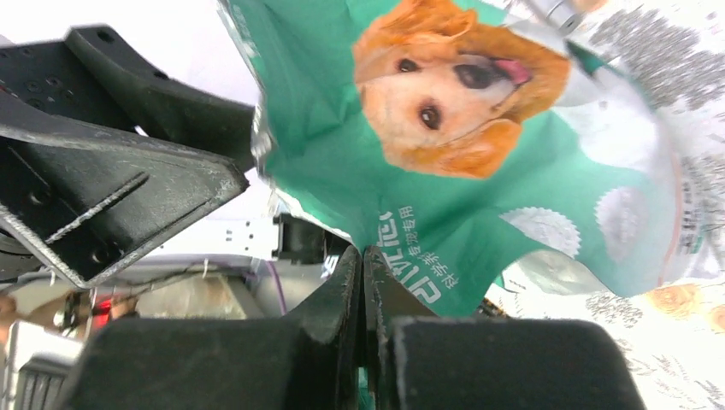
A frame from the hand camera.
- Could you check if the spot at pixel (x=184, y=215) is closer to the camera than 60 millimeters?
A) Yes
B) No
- B
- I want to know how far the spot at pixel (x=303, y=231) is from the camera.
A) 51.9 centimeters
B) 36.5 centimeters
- A
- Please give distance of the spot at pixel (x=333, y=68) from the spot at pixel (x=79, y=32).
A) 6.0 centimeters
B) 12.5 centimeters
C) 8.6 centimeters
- B
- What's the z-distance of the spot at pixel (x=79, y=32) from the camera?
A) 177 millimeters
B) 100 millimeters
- A
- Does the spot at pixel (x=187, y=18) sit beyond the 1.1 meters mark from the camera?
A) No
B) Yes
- A
